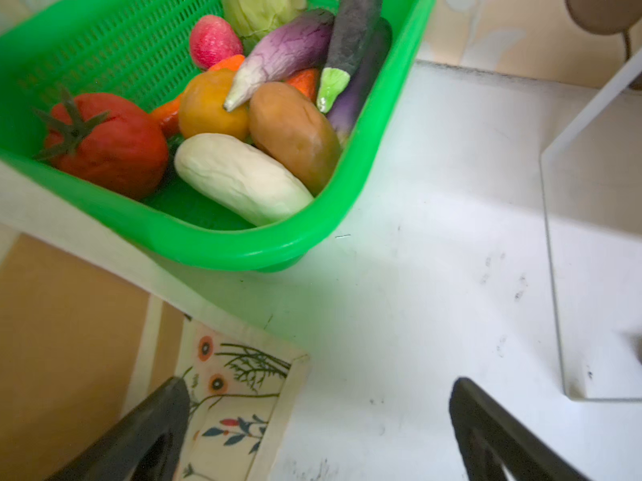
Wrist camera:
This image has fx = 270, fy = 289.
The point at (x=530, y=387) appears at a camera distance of 17.0 centimetres.
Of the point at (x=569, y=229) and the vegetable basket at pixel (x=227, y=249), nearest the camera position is the vegetable basket at pixel (x=227, y=249).
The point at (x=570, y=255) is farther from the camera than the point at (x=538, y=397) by 4.6 centimetres.
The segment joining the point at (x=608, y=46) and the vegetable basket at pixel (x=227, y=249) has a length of 46.5 centimetres.
